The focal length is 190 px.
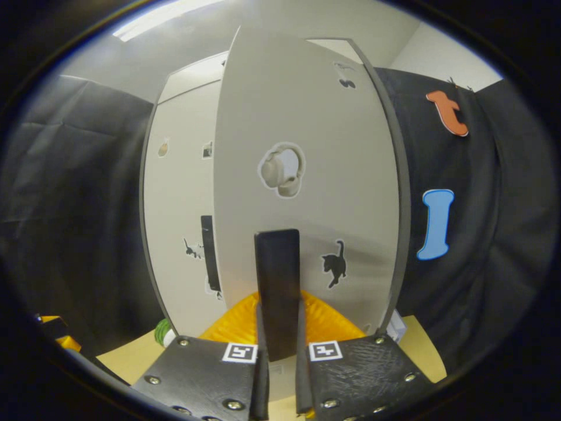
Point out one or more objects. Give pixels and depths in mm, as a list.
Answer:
- cat sticker [336,263]: 168 mm

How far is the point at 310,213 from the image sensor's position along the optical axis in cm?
16.4

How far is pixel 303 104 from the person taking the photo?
16.2 centimetres

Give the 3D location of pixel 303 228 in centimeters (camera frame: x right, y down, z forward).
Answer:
(2.0, 1.8, 16.2)

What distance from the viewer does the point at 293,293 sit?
121mm

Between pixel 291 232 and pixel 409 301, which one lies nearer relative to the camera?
pixel 291 232

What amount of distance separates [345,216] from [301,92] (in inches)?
6.08

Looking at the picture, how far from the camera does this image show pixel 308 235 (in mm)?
163

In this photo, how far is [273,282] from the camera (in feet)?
0.398

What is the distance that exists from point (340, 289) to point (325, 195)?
0.355 ft

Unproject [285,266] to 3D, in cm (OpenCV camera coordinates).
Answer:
(0.3, 4.4, 12.5)

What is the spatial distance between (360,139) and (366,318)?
8.93 inches

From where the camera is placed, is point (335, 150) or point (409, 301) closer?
point (335, 150)

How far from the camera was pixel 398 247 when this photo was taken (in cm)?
17.0

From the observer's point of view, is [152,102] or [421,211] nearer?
[152,102]

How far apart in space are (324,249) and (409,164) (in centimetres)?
55.4

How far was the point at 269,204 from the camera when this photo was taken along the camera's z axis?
15.5 cm

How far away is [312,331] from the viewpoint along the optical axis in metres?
0.084
